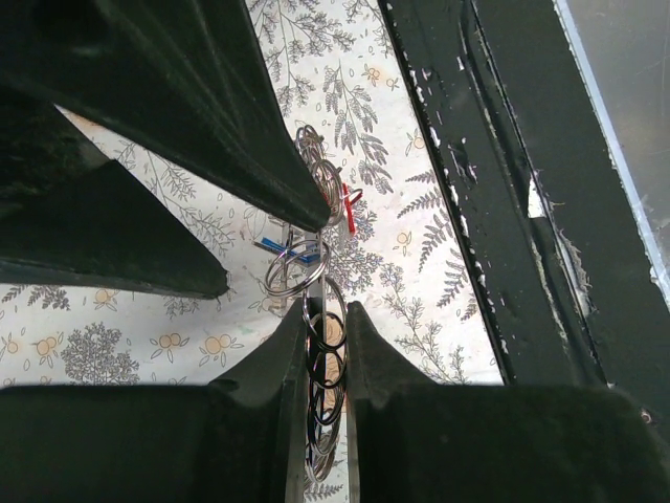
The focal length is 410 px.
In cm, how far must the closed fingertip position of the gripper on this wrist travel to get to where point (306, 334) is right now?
3.7

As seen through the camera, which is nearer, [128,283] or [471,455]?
[471,455]

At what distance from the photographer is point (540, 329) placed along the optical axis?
0.295 m

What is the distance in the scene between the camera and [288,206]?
104mm

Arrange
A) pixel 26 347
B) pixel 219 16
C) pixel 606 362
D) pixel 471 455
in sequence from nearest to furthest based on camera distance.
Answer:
pixel 471 455 < pixel 219 16 < pixel 606 362 < pixel 26 347

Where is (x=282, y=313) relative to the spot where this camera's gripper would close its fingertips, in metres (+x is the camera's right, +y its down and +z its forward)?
(-0.037, 0.024, 0.154)

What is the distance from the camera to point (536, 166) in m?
0.298

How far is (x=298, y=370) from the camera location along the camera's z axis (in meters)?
0.087

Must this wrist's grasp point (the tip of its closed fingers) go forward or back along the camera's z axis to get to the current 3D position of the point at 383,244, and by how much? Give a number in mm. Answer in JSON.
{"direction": "forward", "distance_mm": 154}

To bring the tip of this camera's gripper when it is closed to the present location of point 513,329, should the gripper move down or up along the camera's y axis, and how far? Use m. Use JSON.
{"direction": "down", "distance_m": 0.034}

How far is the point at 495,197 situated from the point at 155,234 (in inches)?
9.87

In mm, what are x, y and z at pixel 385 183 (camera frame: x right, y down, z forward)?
(36, -55, 306)

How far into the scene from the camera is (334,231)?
305 millimetres

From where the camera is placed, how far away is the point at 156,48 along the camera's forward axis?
65mm

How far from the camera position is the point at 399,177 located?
30.6cm

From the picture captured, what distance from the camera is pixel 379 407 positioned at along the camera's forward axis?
0.044 meters

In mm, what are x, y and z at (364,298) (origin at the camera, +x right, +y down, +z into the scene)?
(20, 30, 302)

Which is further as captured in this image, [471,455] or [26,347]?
[26,347]

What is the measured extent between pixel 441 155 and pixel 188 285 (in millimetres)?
235

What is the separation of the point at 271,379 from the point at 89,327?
0.291 meters

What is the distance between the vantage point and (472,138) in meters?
0.305

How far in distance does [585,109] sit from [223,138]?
0.314 meters

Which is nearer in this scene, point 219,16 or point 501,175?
point 219,16

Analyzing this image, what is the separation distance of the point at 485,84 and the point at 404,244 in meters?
0.137

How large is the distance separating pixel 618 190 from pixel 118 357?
39.2 cm

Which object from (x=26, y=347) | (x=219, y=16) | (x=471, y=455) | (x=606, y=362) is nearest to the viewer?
(x=471, y=455)

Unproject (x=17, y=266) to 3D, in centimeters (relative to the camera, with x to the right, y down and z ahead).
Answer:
(-7.3, 0.2, 9.2)
